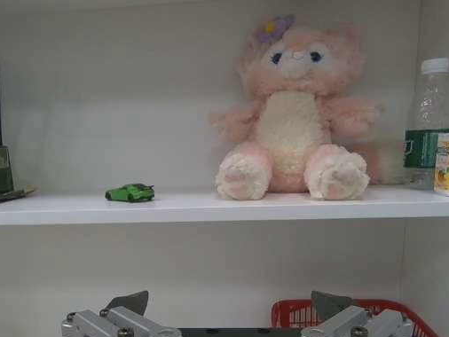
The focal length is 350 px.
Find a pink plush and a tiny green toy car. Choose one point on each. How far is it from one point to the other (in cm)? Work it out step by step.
Pink plush: pixel (296, 71), depth: about 50.2 cm
Tiny green toy car: pixel (133, 192), depth: about 48.6 cm
Difference in the image plane: about 29.1 cm
Depth difference = 50.2 - 48.6 = 1.6 cm
Straight-line distance = sqrt(difference in the image plane^2 + depth difference^2) = sqrt(29.1^2 + 1.6^2) = 29.1 cm
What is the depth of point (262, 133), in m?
0.52
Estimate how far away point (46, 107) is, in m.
0.66
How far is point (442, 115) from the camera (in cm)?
47.4
